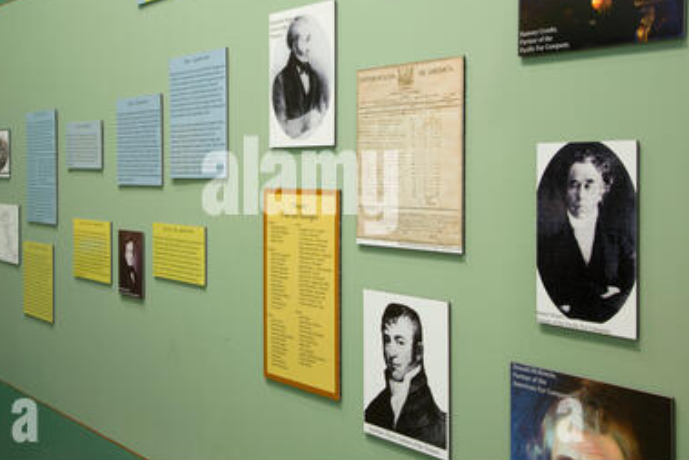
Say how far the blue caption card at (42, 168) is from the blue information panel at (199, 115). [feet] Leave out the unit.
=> 3.3
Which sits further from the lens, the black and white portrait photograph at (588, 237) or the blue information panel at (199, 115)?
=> blue information panel
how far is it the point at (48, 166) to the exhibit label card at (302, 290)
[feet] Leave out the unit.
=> 4.5
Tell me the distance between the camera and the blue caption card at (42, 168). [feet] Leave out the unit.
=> 11.4
